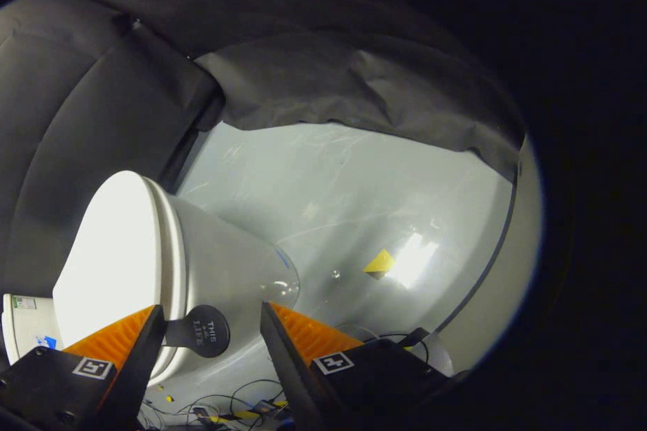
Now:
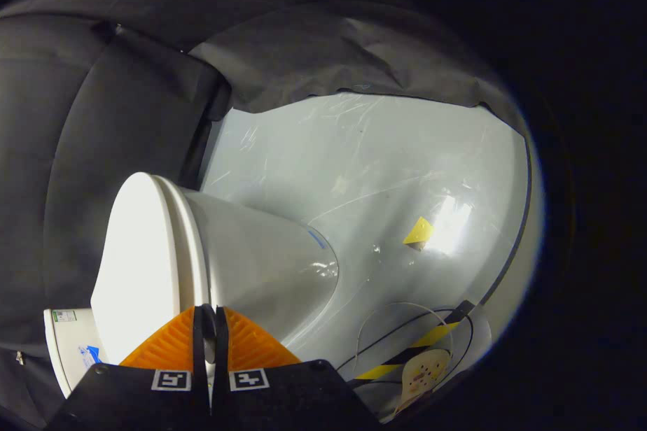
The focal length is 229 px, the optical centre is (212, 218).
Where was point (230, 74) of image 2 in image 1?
[228, 88]
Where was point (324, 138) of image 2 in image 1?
[304, 165]
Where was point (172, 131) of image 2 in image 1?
[160, 134]
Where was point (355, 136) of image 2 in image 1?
[335, 166]
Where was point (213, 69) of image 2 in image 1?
[214, 81]
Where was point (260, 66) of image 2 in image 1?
[259, 85]
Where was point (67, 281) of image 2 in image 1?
[31, 268]
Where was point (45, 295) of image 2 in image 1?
[5, 279]
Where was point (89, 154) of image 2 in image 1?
[75, 145]
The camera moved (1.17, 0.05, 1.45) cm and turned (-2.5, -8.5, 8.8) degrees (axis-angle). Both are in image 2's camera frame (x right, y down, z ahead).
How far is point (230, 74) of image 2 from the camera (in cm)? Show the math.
Match in image 1: (228, 88)
Lens distortion: too large to triangulate
Estimated depth ≈ 62.7 cm
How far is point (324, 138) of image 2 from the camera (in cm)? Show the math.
Match in image 1: (304, 165)
Lens distortion: too large to triangulate
Estimated depth ≈ 41.2 cm
